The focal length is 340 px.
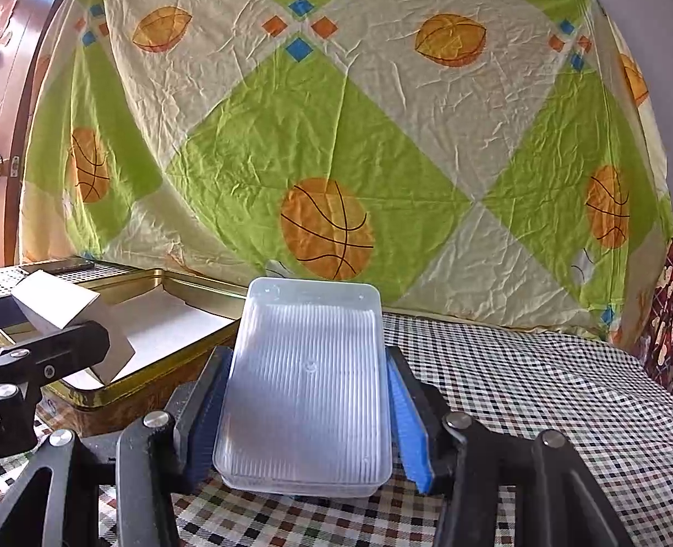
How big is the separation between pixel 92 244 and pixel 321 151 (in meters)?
0.499

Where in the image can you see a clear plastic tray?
[307,377]

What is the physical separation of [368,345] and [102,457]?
3.60 inches

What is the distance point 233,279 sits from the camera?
595mm

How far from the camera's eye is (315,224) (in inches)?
21.12

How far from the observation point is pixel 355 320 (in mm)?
125

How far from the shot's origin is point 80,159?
0.528 meters

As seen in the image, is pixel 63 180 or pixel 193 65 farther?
pixel 63 180

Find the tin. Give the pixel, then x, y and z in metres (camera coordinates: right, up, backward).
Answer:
(168, 372), at (-0.110, -0.067, -0.198)

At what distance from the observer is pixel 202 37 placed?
487mm

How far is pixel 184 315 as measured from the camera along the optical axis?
1.304ft

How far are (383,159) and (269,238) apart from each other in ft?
0.742

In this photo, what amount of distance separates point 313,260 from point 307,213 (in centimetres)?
7.7

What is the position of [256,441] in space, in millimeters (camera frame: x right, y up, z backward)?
(-23, -51, -91)

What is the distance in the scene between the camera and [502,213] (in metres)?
0.516

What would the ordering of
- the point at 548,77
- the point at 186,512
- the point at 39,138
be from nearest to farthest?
1. the point at 186,512
2. the point at 548,77
3. the point at 39,138

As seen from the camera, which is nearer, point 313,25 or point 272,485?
point 272,485

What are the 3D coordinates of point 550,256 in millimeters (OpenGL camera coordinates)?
(385, 28, -518)

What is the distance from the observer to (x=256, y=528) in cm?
13.3
